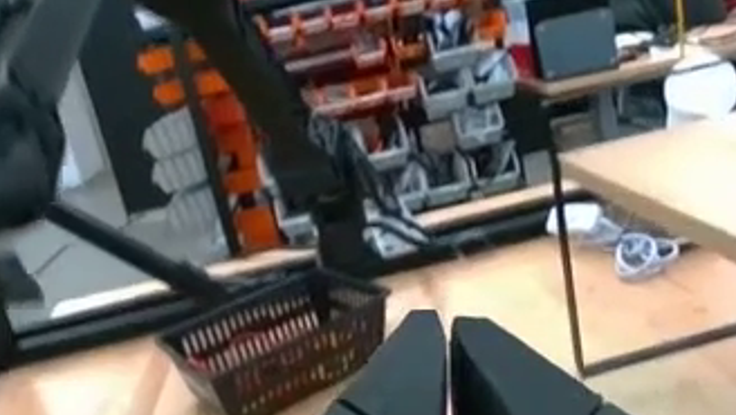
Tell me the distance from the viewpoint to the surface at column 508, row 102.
7.4ft.
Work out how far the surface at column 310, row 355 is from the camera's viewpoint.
1.7ft.
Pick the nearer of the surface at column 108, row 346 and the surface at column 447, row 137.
The surface at column 108, row 346.
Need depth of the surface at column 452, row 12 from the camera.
6.9ft.
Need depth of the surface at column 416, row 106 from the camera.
7.2ft.
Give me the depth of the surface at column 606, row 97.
7.7ft.
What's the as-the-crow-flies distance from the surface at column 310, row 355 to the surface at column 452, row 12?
5.8ft.
